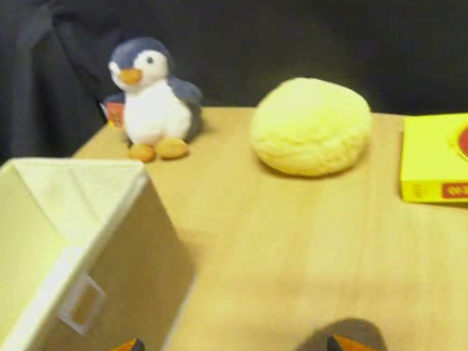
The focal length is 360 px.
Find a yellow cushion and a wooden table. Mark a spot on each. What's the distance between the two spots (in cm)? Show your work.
Yellow cushion: at (311, 127), depth ≈ 41.6 cm
Wooden table: at (398, 274), depth ≈ 33.0 cm
Difference across the image ≈ 20.3 cm
Depth difference = 41.6 − 33.0 = 8.6 cm
Straight-line distance = √(difference across the image² + depth difference²) = √(20.3² + 8.6²) = 22.0 cm
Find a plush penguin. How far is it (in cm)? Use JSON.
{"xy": [152, 98], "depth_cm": 51.9}
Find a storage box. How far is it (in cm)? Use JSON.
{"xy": [20, 274], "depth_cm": 34.2}
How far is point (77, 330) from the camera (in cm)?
20.0
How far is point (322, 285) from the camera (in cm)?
34.4
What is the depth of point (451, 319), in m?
0.275
